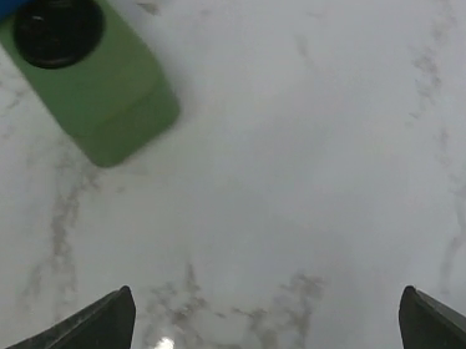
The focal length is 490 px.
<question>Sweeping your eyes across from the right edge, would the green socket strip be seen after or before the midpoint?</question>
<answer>After.</answer>
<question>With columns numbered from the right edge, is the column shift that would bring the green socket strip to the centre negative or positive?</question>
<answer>Negative.</answer>
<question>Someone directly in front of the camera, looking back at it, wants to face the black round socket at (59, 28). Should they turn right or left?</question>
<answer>Right.</answer>
